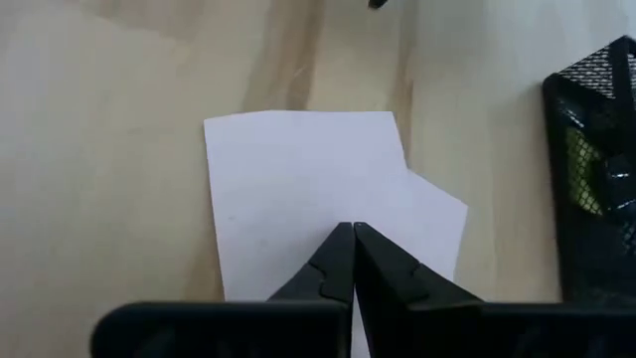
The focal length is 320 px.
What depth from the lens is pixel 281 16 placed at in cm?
12.8

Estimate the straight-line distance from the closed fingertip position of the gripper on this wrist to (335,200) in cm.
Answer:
1.3

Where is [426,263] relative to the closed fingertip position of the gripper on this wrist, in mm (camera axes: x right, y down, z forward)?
(29, 12, 10)

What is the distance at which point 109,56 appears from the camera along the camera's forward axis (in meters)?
0.10

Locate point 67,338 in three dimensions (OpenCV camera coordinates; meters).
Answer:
(-0.063, 0.040, 0.079)

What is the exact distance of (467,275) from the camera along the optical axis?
124mm

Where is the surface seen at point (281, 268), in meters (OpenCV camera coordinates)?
(-0.012, 0.028, 0.101)

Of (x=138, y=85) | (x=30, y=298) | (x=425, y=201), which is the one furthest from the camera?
(x=425, y=201)

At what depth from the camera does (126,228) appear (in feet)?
0.30

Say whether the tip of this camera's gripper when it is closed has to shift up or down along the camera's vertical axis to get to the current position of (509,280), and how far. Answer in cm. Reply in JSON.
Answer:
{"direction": "down", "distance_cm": 2.3}

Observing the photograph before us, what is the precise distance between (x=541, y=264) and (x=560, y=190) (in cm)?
4.0

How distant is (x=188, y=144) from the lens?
0.10 metres

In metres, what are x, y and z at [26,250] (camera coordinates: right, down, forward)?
(-0.075, 0.018, 0.082)

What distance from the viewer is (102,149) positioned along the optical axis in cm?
9.4

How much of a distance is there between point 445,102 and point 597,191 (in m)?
0.08

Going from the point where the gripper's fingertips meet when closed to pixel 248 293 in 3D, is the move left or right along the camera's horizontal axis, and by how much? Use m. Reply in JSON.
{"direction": "left", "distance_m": 0.032}

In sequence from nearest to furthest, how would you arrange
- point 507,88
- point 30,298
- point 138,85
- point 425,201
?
1. point 30,298
2. point 138,85
3. point 425,201
4. point 507,88

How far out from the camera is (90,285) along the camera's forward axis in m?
0.08

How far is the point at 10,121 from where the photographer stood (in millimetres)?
88

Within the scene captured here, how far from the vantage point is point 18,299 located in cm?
7.9

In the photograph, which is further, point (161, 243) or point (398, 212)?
point (398, 212)

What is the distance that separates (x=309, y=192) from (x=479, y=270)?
7.5 cm

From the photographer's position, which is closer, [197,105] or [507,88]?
[197,105]

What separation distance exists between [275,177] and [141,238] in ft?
0.14

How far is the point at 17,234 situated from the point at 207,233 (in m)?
0.05

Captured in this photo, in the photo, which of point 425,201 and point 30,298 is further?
point 425,201

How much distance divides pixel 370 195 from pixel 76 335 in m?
0.10
